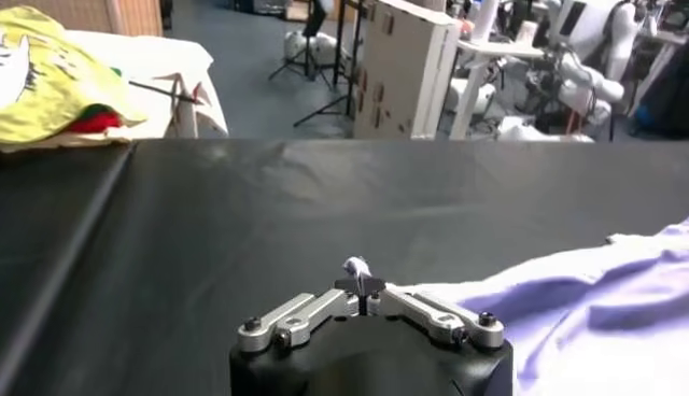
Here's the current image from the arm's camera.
[request] i need the depth for the point at (87, 281)
A. 0.305 m
B. 0.036 m
C. 0.150 m
D. 0.073 m
[reply] A
[request] i need the depth for the point at (594, 316)
A. 0.443 m
B. 0.287 m
C. 0.684 m
[reply] B
[request] i need the depth for the point at (666, 183)
A. 0.281 m
B. 2.595 m
C. 0.590 m
D. 1.237 m
[reply] C
[request] i need the depth for the point at (80, 343)
A. 0.134 m
B. 0.261 m
[reply] B
